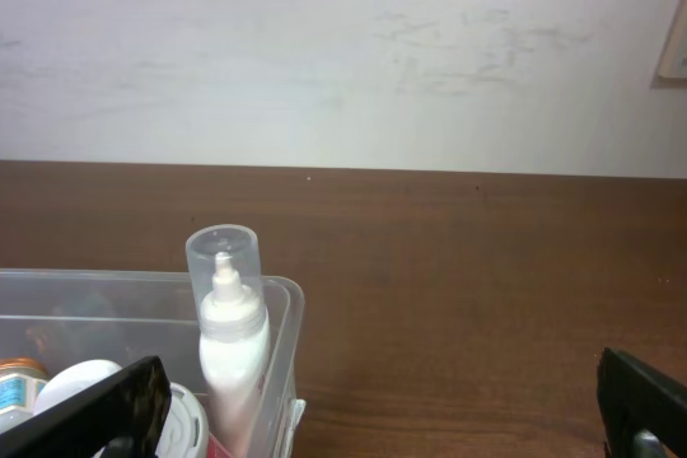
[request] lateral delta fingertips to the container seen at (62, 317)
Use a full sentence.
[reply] The lateral offset of the container seen at (62, 317) from the gripper fingertips is 188 mm left.
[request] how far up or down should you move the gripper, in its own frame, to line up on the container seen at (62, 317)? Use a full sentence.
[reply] The up/down move of the end effector in its own frame that lines it up with the container seen at (62, 317) is 84 mm down.
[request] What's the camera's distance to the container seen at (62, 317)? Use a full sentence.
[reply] The distance from the camera to the container seen at (62, 317) comes out to 252 mm.
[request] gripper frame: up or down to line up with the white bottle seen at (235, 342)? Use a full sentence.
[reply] In the gripper frame, pointing straight at the white bottle seen at (235, 342) requires the gripper to move down.
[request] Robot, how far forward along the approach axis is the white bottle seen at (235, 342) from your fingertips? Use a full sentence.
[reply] The approach-axis offset between the TCP and the white bottle seen at (235, 342) is 74 mm.
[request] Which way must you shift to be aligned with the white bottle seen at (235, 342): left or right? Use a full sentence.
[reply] Horizontally, the white bottle seen at (235, 342) is offset from the gripper to the left.
